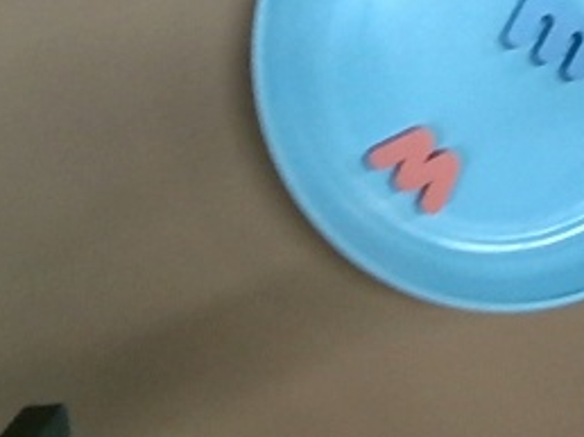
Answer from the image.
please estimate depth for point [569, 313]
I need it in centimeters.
36.6cm
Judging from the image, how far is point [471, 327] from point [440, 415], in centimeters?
4.1cm
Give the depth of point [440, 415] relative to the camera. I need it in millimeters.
377mm
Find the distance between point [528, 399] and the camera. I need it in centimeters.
37.7cm
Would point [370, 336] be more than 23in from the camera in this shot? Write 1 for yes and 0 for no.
0
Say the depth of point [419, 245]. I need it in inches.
13.4in
